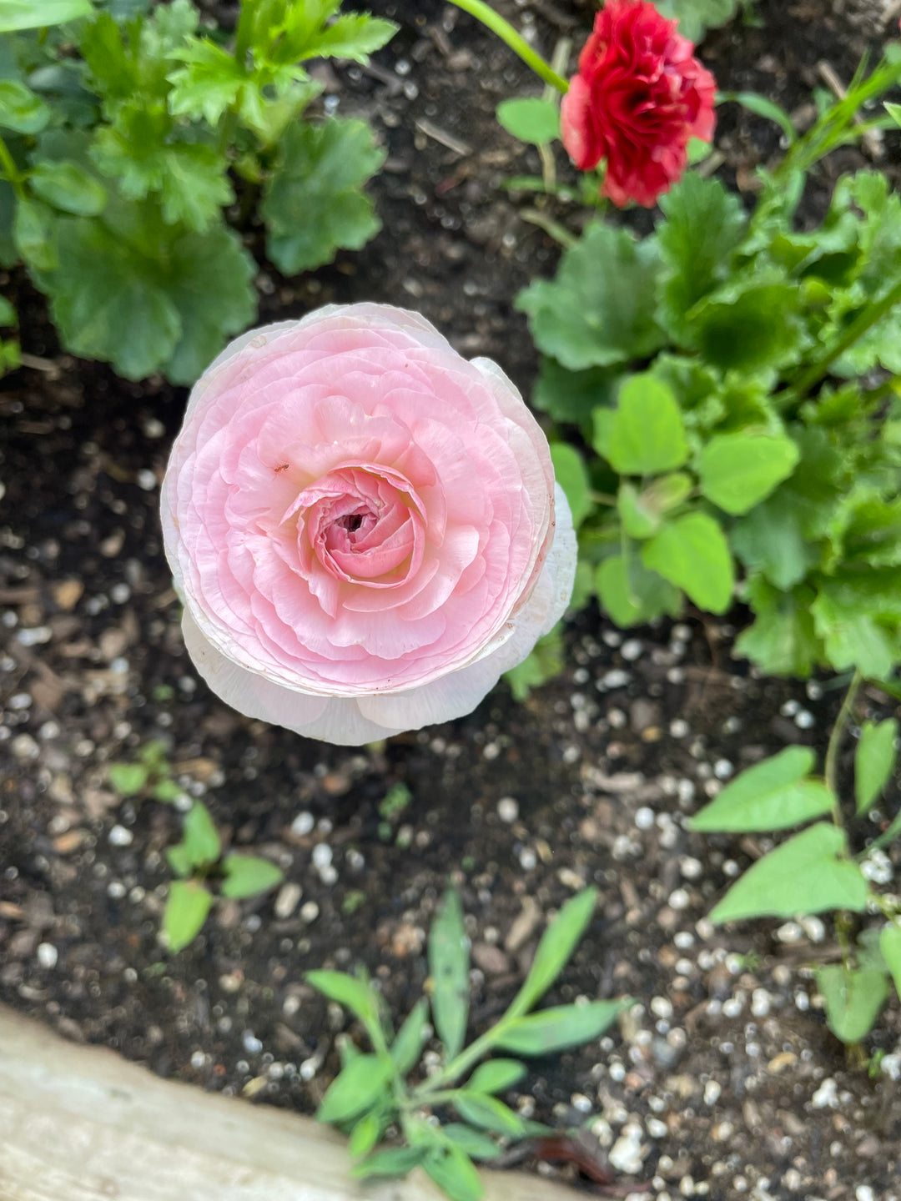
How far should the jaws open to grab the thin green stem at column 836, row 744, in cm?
0.3 cm.
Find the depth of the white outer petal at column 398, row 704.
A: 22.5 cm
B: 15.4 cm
A: 22.5 cm
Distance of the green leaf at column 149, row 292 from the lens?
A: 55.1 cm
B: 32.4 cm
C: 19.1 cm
B: 32.4 cm
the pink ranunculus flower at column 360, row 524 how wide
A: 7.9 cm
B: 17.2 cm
A: 7.9 cm
